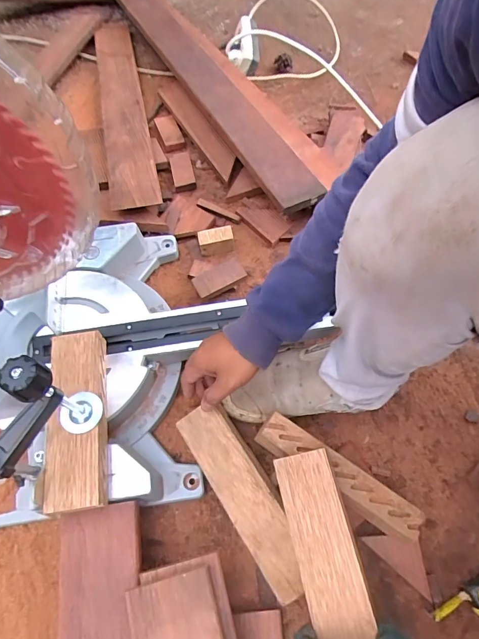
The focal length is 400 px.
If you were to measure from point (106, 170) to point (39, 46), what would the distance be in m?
0.477

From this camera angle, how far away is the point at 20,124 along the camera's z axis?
0.258m

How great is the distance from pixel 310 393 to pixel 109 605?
33.7 cm

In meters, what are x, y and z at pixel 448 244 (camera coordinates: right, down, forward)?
(0.108, -0.039, 0.209)

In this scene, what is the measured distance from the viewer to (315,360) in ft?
1.854

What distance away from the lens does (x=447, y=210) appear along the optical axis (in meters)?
0.204

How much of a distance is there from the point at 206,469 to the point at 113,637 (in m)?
0.193

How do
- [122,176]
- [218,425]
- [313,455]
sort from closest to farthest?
[313,455]
[218,425]
[122,176]

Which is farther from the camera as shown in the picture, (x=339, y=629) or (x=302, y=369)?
(x=302, y=369)

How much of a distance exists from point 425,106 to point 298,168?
1.454 feet

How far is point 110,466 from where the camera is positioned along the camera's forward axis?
482 millimetres

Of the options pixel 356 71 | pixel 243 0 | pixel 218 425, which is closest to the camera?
pixel 218 425

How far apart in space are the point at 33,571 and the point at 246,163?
68.6 centimetres

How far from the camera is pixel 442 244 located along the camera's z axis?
21.2 centimetres

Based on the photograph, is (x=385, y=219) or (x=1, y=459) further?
(x=1, y=459)

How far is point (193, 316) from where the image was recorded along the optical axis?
1.887ft

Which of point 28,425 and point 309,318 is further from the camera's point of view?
point 309,318

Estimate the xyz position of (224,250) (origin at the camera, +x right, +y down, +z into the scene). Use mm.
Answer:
(-27, -122, 705)

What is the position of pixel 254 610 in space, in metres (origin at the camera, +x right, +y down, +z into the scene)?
(0.018, 0.353, 0.483)

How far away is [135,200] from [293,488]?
1.668ft

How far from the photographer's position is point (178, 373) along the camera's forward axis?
0.582 meters

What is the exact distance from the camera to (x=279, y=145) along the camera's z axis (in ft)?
2.377

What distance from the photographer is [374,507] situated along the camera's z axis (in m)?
0.478
